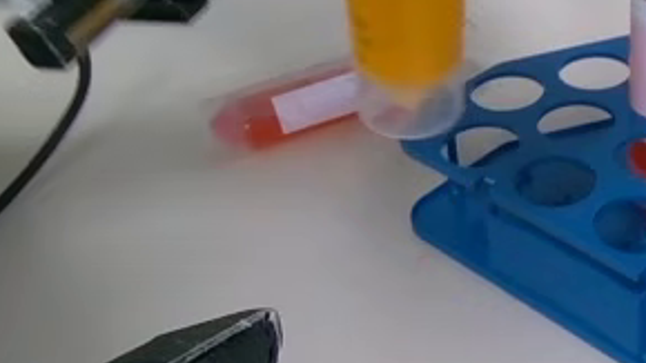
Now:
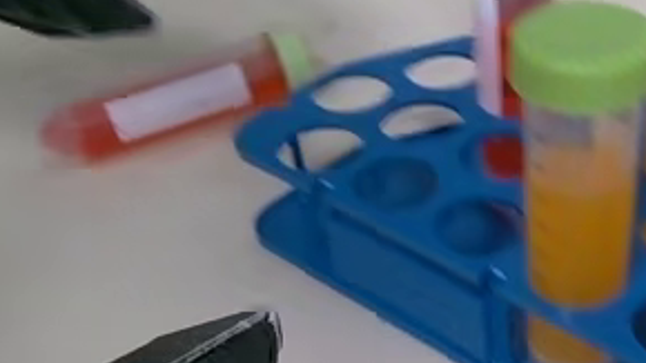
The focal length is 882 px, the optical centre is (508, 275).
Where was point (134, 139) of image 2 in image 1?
[295, 131]
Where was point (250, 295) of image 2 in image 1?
[408, 282]
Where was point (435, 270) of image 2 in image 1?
[592, 265]
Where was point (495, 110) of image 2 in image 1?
out of view
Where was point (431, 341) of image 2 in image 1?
[581, 333]
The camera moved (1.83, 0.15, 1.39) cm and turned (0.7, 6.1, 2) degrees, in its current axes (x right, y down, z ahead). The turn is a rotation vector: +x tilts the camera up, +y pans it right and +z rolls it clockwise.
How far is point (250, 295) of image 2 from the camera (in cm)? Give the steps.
Same point in image 1: (408, 282)
Lens distortion: small
Corrected for the turn = (408, 282) rotated by (-0.7, -6.1, -2) degrees = (312, 298)
Shift in x = 312 − 250 = 62 px
Pixels from centre = 312 − 508 = -196 px
Depth = (focal length × move right − pixels from centre × move ahead) ÷ shift = (882 × 1.83 − (-196) × 1.39) ÷ 62 = (1614.06 − (-272.44)) ÷ 62 = 1886.5 ÷ 62 = 30.4 cm
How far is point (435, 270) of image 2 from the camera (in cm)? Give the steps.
Same point in image 1: (592, 265)
Lens distortion: small
Corrected for the turn = (592, 265) rotated by (-0.7, -6.1, -2) degrees = (498, 275)
Shift in x = 498 − 435 = 63 px
Pixels from centre = 498 − 508 = -10 px
Depth = (focal length × move right − pixels from centre × move ahead) ÷ shift = (882 × 1.83 − (-10) × 1.39) ÷ 63 = (1614.06 − (-13.9)) ÷ 63 = 1627.96 ÷ 63 = 25.8 cm
